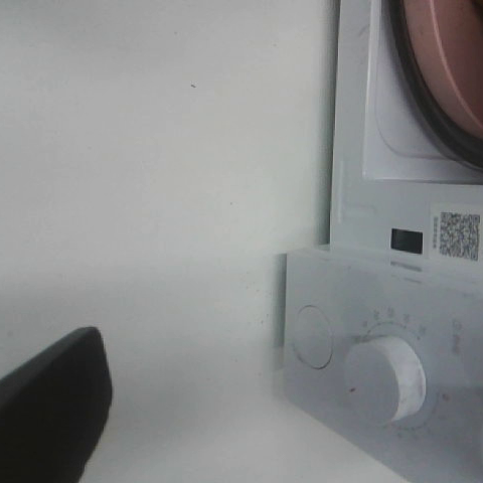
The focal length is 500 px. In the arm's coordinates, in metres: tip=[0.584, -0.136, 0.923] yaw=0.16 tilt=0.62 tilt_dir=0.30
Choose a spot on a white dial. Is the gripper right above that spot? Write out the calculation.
White dial: at (381, 377)
Where the gripper would land: (95, 208)
Gap right in the picture ≈ 0.084 m
Gap up in the picture ≈ -0.063 m
Picture right, in the arm's axes = (cos(yaw), sin(yaw)) = (cos(0.16), sin(0.16)) = (0.987, 0.159)
Picture up, in the arm's axes = (-sin(yaw), cos(yaw)) = (-0.159, 0.987)
Move = gap right × picture right + gap up × picture up = 0.084 × (0.987, 0.159) + (-0.063) × (-0.159, 0.987) = (0.093, -0.049) m
Target = tip + move = (0.584, -0.136) + (0.093, -0.049) = (0.677, -0.185) m
Distance to move = √(0.093² + (-0.049)²) = 0.105 m
Lined up (within 0.02 m)? 0.105 ≥ 0.02, so no
